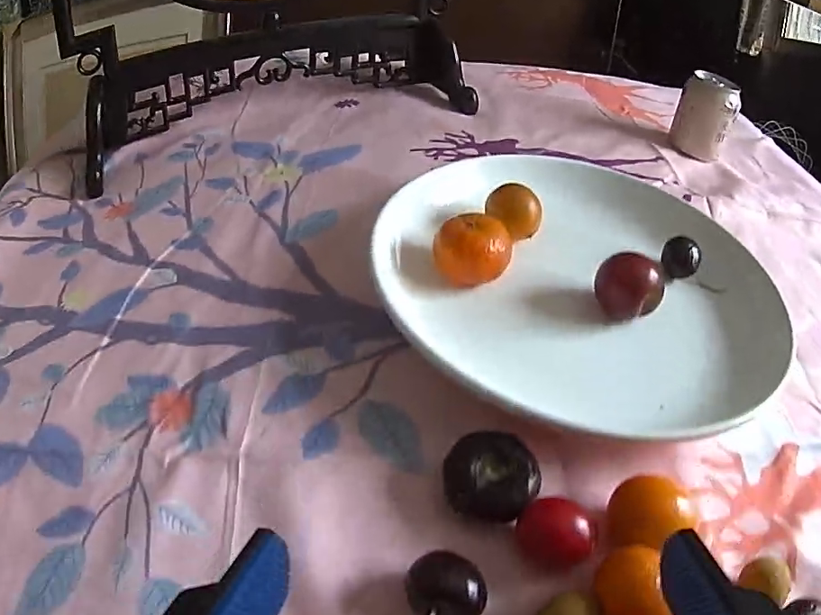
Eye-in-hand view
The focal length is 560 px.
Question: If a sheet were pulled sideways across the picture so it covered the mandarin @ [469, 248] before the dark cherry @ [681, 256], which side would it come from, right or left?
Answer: left

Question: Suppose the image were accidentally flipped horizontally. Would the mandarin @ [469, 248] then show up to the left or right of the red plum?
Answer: right

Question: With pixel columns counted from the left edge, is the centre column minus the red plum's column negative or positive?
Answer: negative

